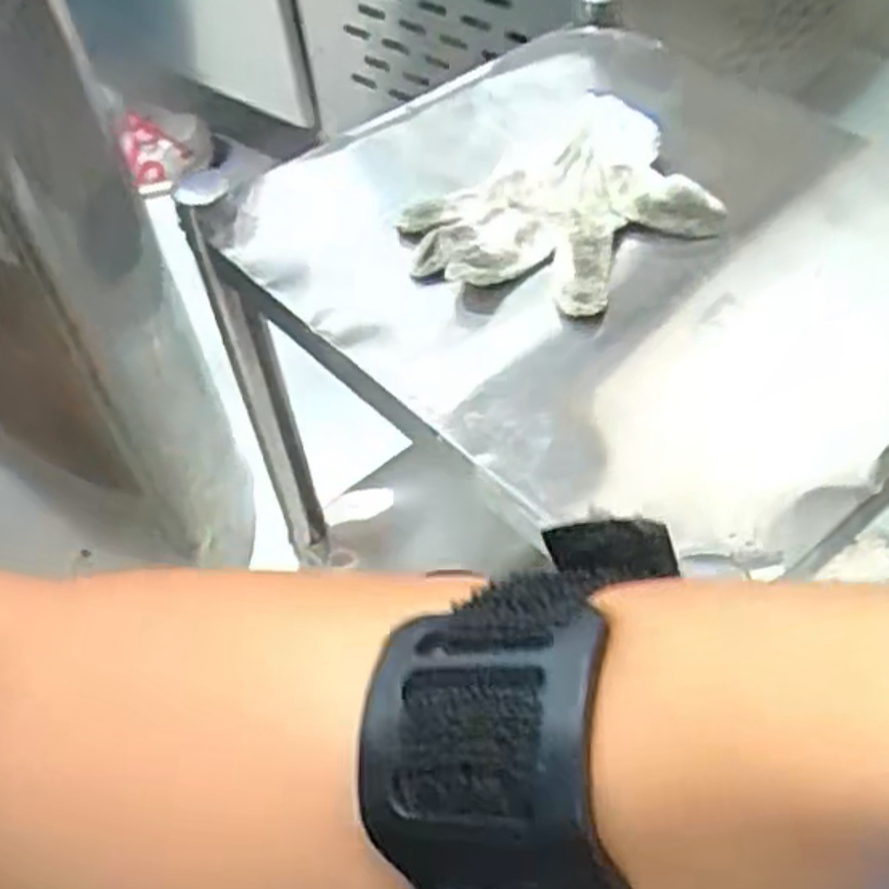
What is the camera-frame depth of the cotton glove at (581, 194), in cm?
51.2
